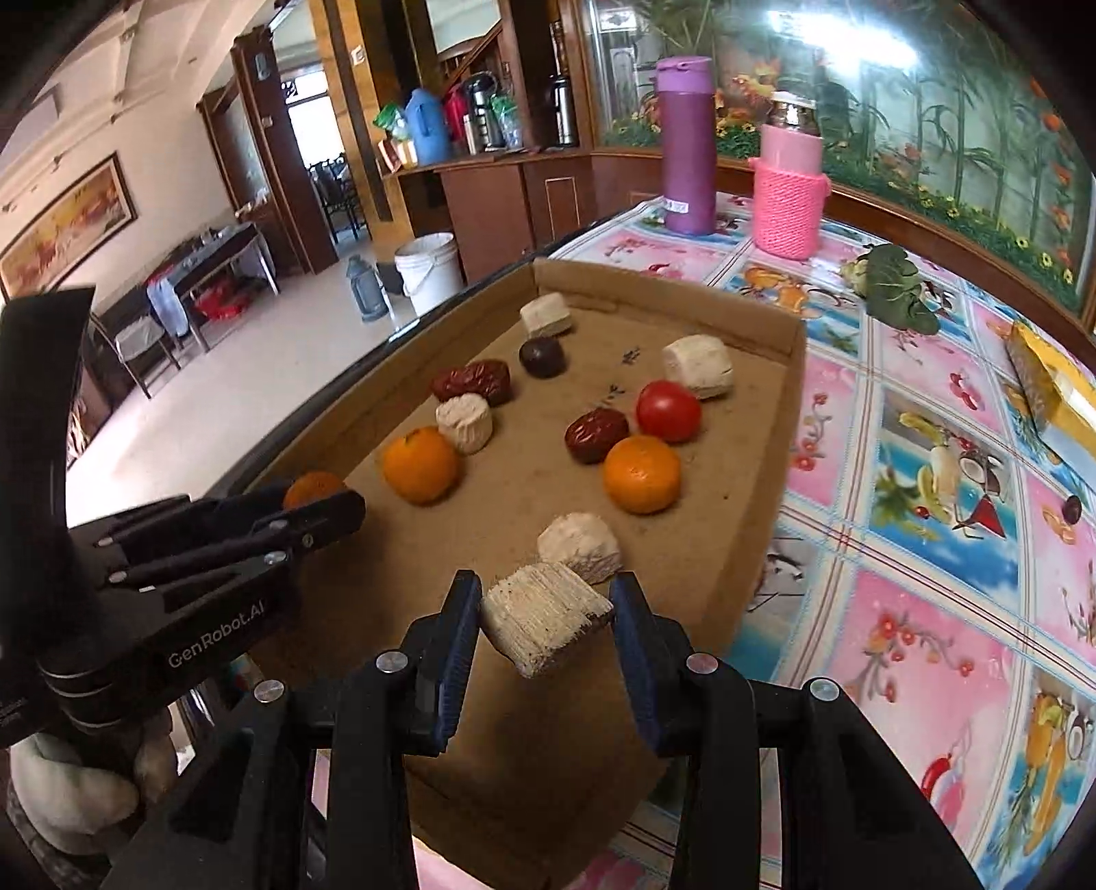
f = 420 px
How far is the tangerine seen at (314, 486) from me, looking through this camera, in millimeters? 171 millimeters.
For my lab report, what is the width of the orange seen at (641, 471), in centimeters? 3.2 centimeters.
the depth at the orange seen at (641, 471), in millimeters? 164 millimeters.
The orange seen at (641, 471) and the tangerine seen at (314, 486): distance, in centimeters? 14.3 centimeters.
